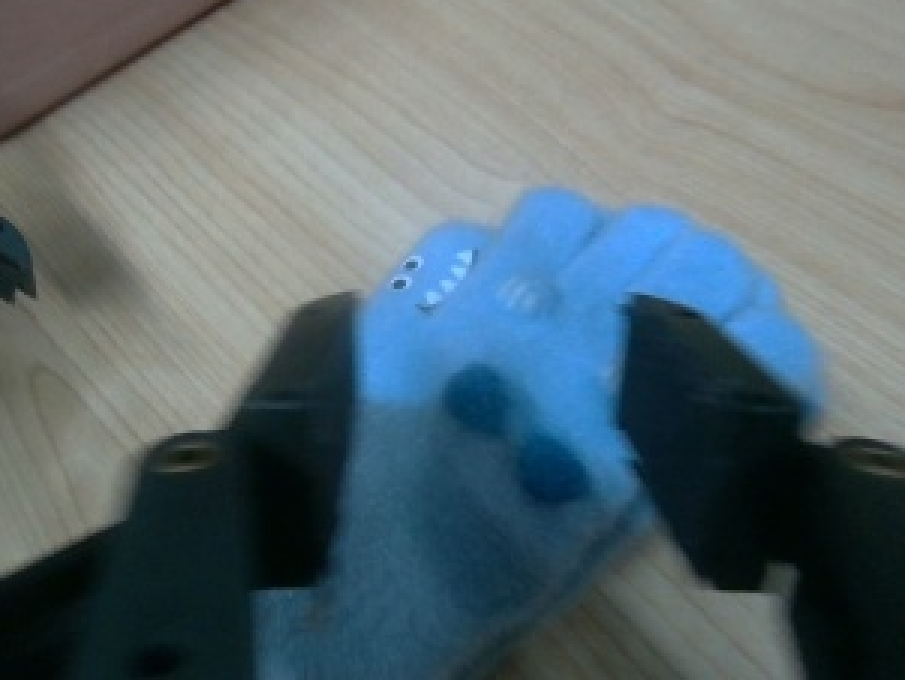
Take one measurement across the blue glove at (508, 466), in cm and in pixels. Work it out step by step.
Actual size ≈ 7.4 cm
Edges: (374, 296), (594, 575)
Size in pixels = √((594 − 374)² + (575 − 296)²) = 355 px
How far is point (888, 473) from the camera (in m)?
0.067
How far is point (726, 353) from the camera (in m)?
0.080
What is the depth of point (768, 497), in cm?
7.3
